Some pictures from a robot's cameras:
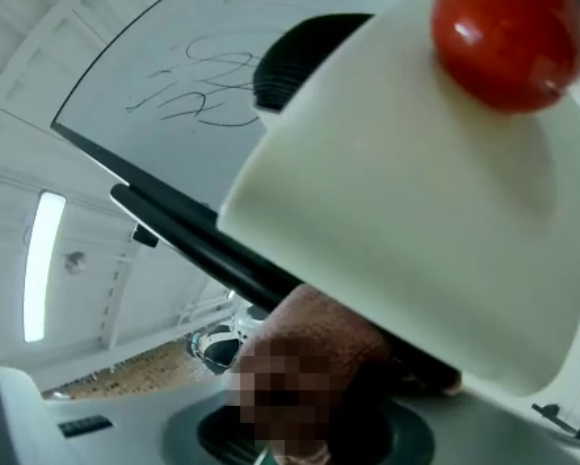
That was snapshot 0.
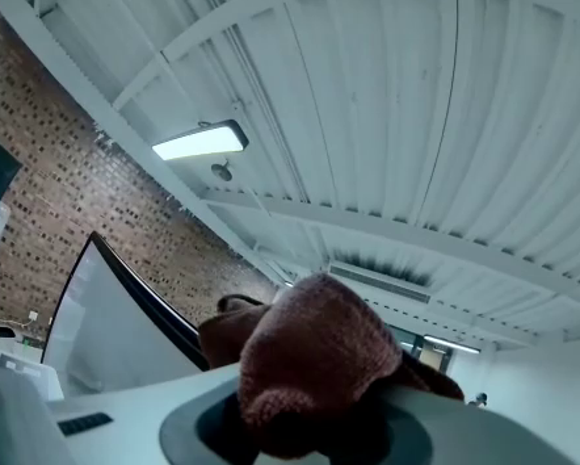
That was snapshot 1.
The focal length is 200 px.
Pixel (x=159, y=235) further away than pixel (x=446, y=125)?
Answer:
Yes.
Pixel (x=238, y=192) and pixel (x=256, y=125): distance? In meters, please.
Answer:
1.24
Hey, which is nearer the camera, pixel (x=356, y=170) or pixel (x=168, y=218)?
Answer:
pixel (x=356, y=170)
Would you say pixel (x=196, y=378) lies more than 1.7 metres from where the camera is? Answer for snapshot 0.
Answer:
Yes.
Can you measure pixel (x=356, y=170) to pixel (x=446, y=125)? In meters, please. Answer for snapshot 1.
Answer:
0.69
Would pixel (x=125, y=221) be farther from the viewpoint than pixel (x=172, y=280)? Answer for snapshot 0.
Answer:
No.
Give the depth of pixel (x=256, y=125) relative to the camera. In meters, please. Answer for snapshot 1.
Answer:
1.49
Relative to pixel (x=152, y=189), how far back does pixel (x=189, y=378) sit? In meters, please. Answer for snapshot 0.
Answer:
1.90
